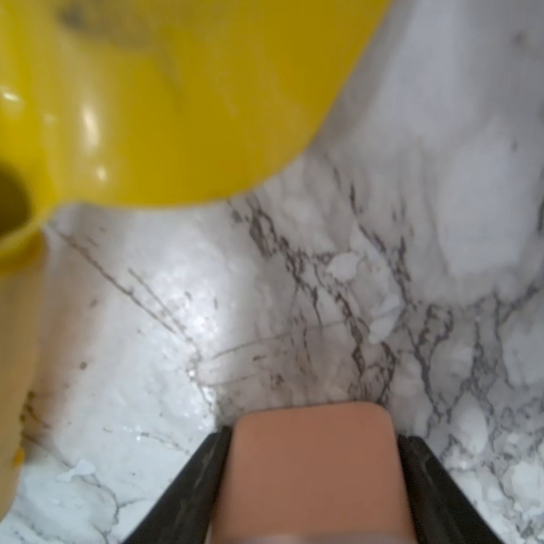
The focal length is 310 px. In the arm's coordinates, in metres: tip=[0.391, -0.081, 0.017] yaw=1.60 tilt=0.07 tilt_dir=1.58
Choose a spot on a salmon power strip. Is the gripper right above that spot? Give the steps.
Salmon power strip: at (314, 475)
Where the gripper would land: (310, 436)
Error right in the image ≈ 0.000 m
Error up in the image ≈ 0.009 m (measured parallel to the ground, though from here the point appears below the landing spot)
Image right, in the arm's axes = (cos(yaw), sin(yaw)) = (cos(1.60), sin(1.60)) = (-0.029, 1.000)
Image up, in the arm's axes = (-sin(yaw), cos(yaw)) = (-1.000, -0.029)
Move = error right × image right + error up × image up = 0.000 × (-0.029, 1.000) + 0.009 × (-1.000, -0.029) = (-0.009, 0.000) m
New position = tip + move = (0.391, -0.081) + (-0.009, 0.000) = (0.382, -0.081) m
Distance to move = √((-0.009)² + 0.000²) = 0.009 m
Lined up (within 0.02 m)? 0.009 < 0.02, so yes
